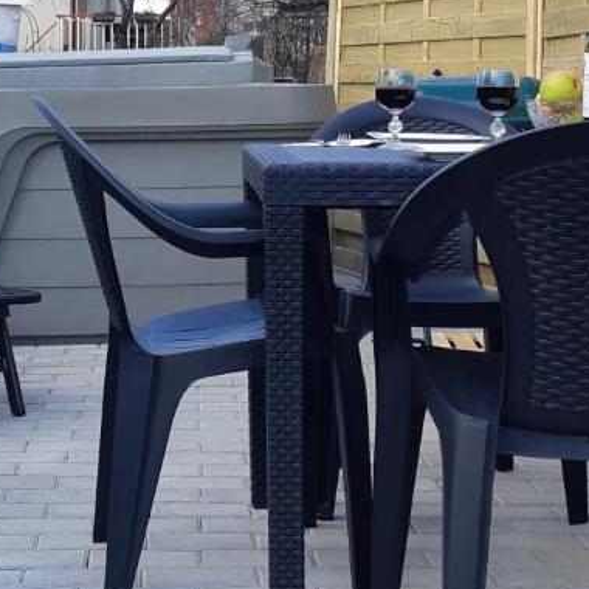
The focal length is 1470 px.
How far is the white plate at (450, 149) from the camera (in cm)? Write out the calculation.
Edge pixels: (405, 146), (485, 145)
True size ≈ 16.1 cm
Size in pixels = √((485 − 405)² + (146 − 145)²) = 80 px
Depth = focal length × true size / size in pixels = 1470 × 16.1 / 80 = 295.8 cm
